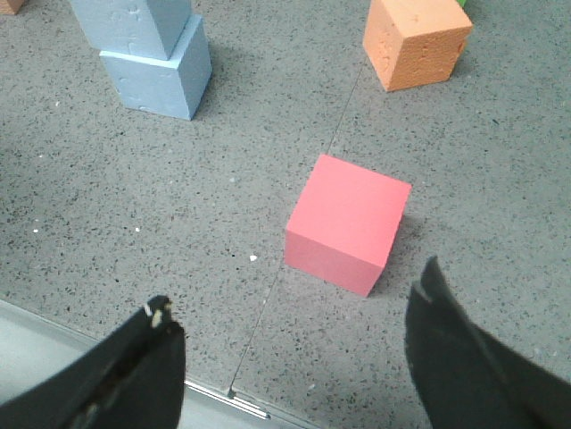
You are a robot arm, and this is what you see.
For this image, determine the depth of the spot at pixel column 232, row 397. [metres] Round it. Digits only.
0.27

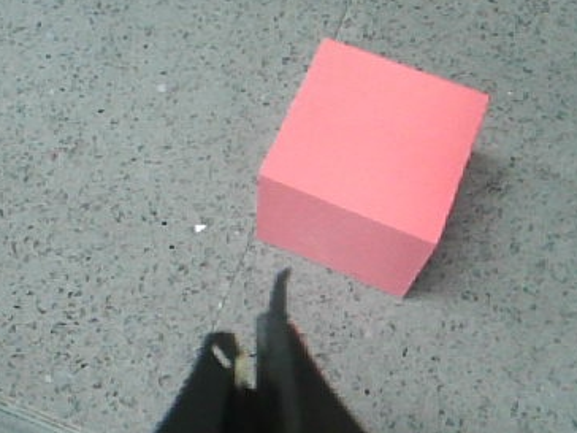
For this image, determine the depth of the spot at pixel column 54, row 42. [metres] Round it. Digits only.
0.34

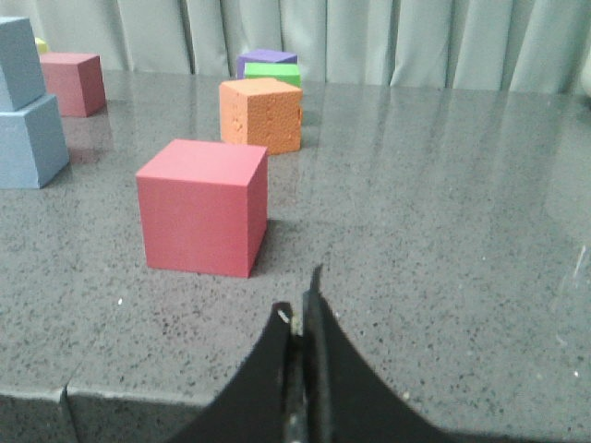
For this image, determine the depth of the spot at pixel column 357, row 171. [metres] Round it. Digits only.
0.42

